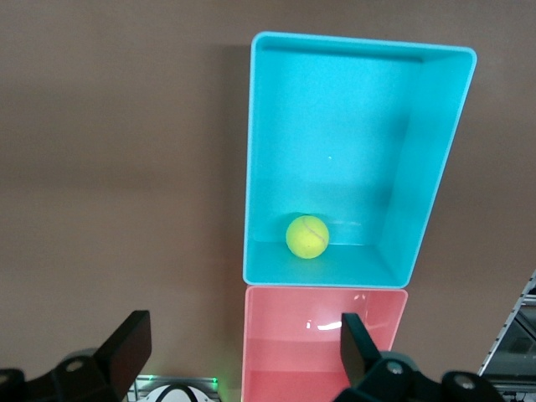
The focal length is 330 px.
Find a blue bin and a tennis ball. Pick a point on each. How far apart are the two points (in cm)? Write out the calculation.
Blue bin: at (354, 117), depth: about 46.0 cm
Tennis ball: at (307, 234), depth: about 48.5 cm
Difference across the image: about 18.1 cm
Depth difference = 48.5 - 46.0 = 2.5 cm
Total distance = sqrt(difference across the image^2 + depth difference^2) = sqrt(18.1^2 + 2.5^2) = 18.3 cm
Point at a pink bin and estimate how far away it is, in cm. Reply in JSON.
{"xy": [291, 362], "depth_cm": 67.1}
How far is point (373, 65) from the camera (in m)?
0.430
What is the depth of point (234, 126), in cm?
45.7
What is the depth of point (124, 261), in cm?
54.8
